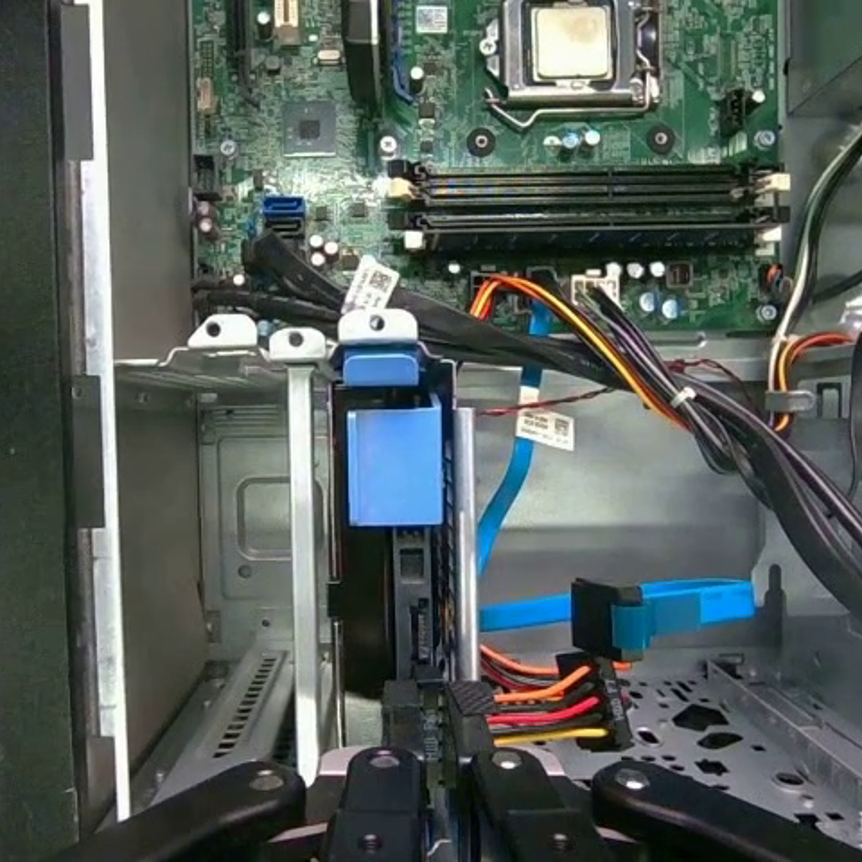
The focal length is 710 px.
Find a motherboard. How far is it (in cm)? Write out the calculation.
Pixel: (460, 142)
Endpoints: (194, 167), (778, 167)
Span in the image = 778 - 194 = 584 px
Physical span ≈ 24.0 cm
Depth = focal length × physical span / span in the image = 710 × 24.0 / 584 = 29.2 cm
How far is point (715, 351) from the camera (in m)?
0.31
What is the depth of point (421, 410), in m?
0.16
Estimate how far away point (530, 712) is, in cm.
17.0
